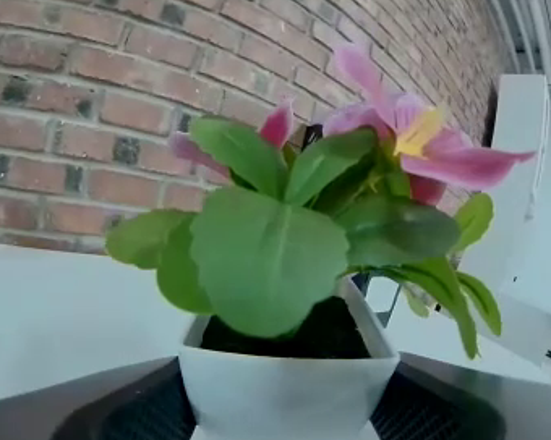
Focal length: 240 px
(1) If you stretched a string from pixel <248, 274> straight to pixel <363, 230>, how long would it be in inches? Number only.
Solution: 1.3
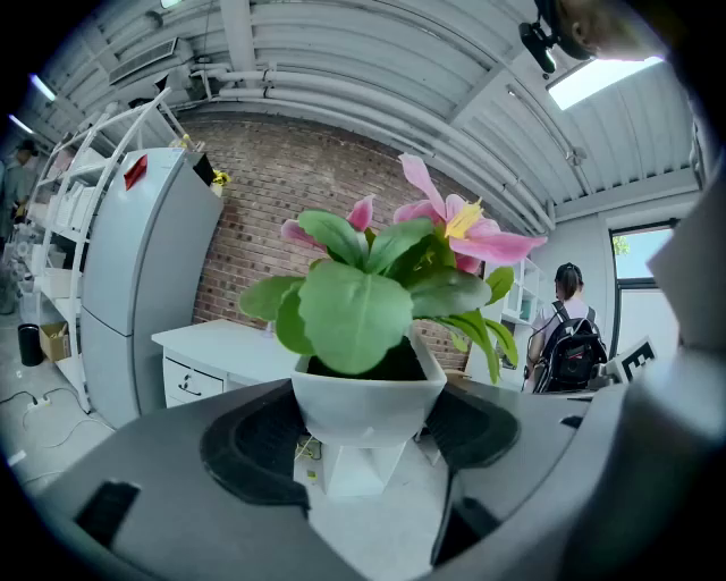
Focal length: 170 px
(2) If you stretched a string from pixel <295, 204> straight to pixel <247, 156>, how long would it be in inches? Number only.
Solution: 26.4
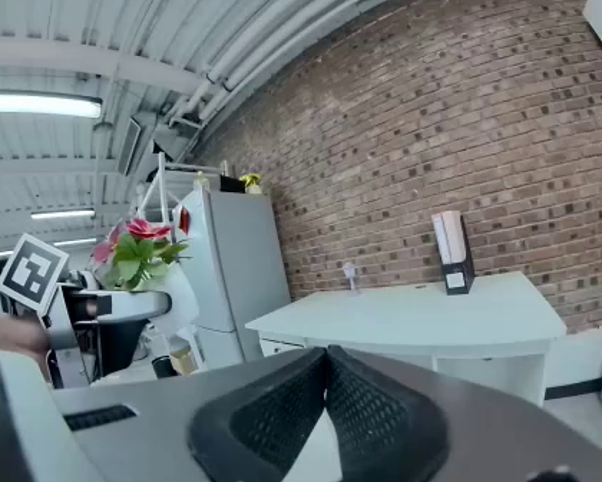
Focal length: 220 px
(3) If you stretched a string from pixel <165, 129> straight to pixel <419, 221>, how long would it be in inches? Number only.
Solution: 106.0
